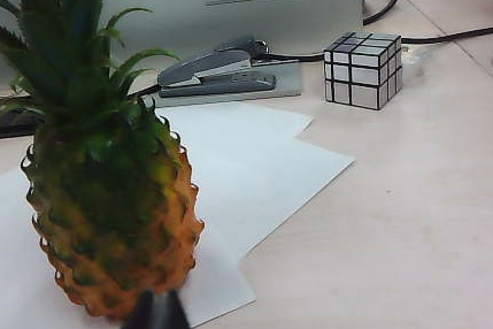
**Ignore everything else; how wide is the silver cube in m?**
0.078 metres.

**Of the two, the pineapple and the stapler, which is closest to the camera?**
The pineapple.

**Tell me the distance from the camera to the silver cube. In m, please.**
0.498 metres.

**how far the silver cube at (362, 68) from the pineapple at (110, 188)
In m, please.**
0.309 metres.

